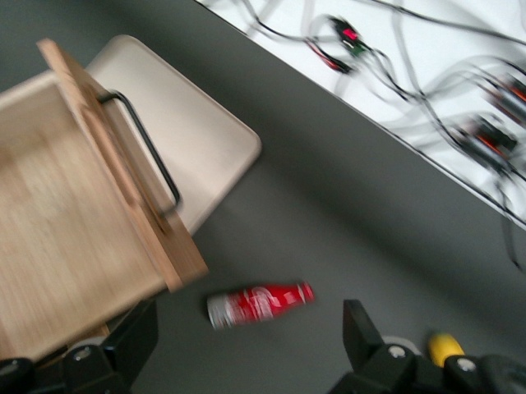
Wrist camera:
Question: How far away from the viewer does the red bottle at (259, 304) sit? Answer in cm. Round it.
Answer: 58 centimetres

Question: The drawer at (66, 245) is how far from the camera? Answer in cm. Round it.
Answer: 38 centimetres

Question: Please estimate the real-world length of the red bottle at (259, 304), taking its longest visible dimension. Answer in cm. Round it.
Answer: 20 centimetres

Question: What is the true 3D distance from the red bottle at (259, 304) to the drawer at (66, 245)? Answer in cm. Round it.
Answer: 34 centimetres

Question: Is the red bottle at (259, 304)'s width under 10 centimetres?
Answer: yep

